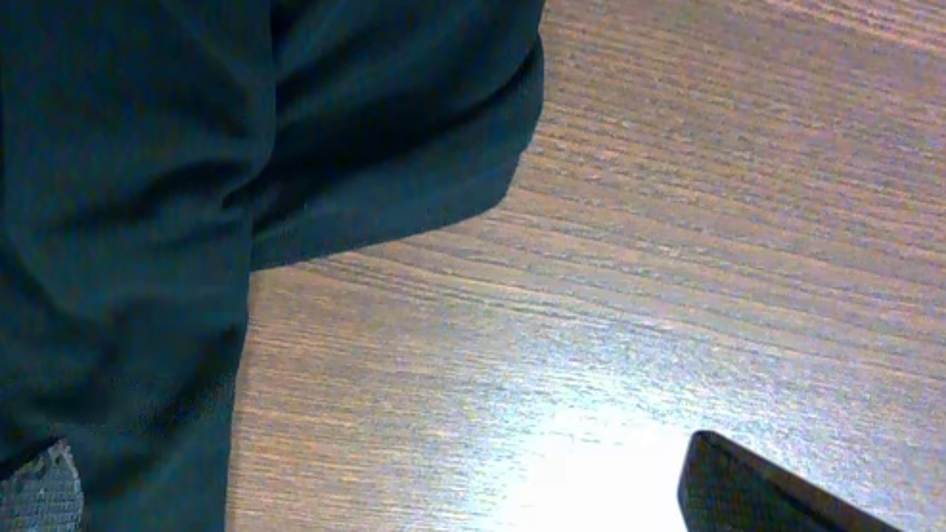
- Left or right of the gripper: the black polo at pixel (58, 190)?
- Left.
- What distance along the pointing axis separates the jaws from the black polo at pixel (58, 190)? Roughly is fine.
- About 7 centimetres.
